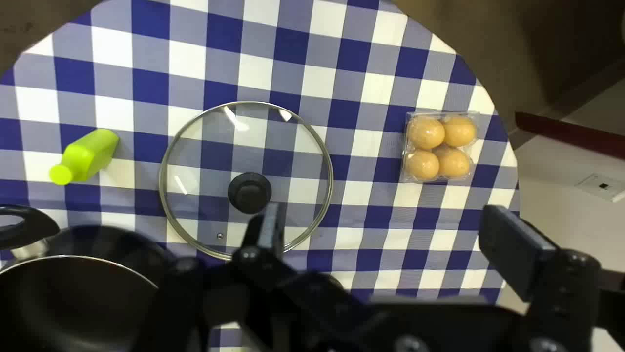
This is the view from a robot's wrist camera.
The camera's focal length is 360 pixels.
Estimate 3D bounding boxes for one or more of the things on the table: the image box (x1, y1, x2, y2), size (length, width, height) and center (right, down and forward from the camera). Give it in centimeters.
green plastic bottle: [49, 129, 119, 185]; [3.6, 3.2, 12.0]; [-25.9, -2.6, 41.9] cm
clear plastic egg carton: [400, 111, 479, 183]; [9.7, 9.7, 6.5]; [17.5, -4.4, 51.5] cm

